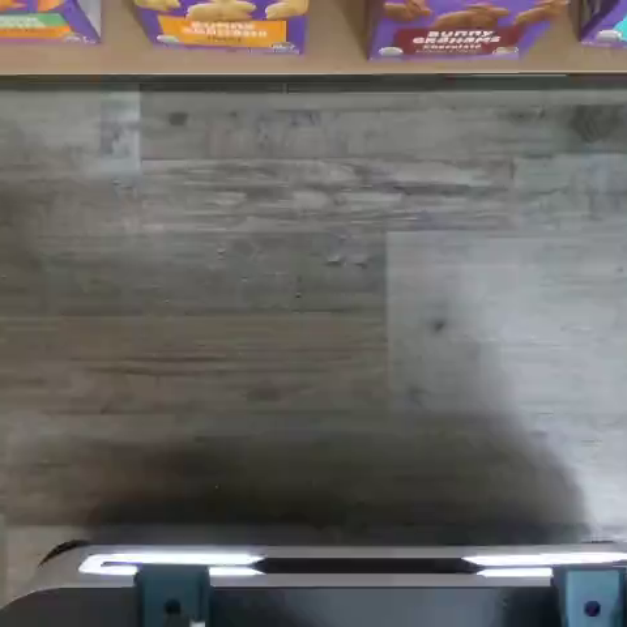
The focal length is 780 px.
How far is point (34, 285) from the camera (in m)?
0.800
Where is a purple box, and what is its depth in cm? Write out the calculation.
Pixel: (410, 29)
Edge pixels: (371, 30), (546, 30)
Span in pixels = 546 − 371 = 175 px
Real span ≈ 14.1 cm
Distance from the camera = focal length × real span ÷ span in pixels = 780 × 14.1 ÷ 175 = 62.8 cm
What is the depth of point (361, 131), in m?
0.792
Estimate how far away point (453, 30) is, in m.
0.645
